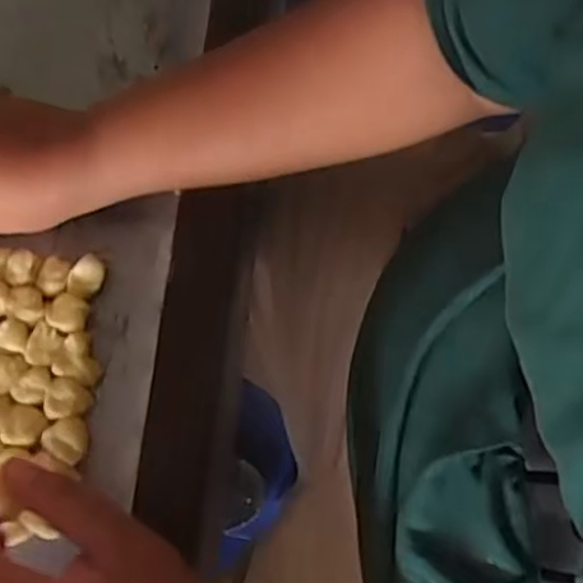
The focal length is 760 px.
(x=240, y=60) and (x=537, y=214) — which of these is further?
(x=240, y=60)

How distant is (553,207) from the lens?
26.4 cm

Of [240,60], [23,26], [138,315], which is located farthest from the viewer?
[23,26]

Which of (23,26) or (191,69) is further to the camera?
(23,26)

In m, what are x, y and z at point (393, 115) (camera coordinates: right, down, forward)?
(0.053, -0.093, 0.400)

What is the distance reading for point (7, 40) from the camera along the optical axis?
0.472 m

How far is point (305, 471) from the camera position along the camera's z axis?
50.8cm

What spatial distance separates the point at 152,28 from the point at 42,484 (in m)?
0.287

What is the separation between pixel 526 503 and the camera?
318mm

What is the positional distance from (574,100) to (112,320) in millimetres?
271

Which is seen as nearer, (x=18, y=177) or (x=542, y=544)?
(x=542, y=544)

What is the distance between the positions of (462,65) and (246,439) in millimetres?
771

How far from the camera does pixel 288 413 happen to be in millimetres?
521

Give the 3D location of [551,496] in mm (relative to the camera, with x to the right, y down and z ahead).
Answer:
(97, 76, 308)

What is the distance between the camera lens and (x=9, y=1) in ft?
1.559

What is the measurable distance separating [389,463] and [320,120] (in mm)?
173

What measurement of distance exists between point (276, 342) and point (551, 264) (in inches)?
10.60

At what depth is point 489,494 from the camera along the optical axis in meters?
0.323

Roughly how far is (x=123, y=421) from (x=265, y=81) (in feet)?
0.644

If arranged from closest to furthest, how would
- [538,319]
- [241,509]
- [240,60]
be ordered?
[538,319] → [240,60] → [241,509]

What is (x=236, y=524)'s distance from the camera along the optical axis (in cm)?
104.6

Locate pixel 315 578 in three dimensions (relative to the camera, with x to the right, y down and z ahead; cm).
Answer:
(1.3, 17.9, 50.1)

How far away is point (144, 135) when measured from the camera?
386 millimetres
